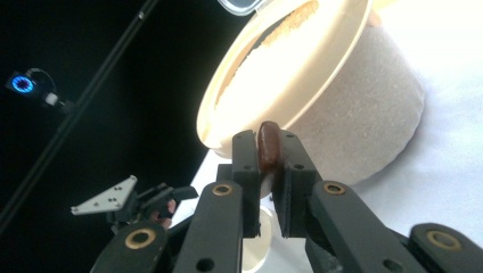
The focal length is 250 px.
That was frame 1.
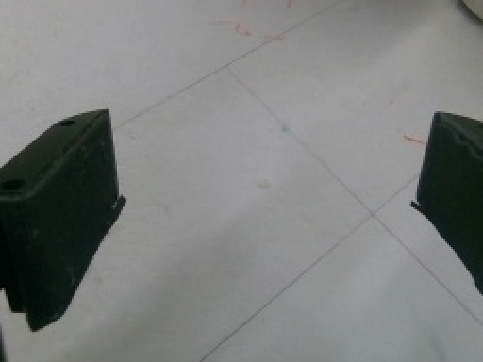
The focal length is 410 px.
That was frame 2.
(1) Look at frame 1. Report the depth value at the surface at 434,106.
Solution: Approx. 22.4cm
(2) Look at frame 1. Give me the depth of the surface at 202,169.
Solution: Approx. 60.9cm
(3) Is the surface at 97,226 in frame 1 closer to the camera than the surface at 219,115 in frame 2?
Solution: No
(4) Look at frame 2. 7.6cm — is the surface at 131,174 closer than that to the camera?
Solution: No
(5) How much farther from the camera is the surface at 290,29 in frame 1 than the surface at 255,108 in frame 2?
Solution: 6.4cm
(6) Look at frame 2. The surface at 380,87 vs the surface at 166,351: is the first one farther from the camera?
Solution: Yes
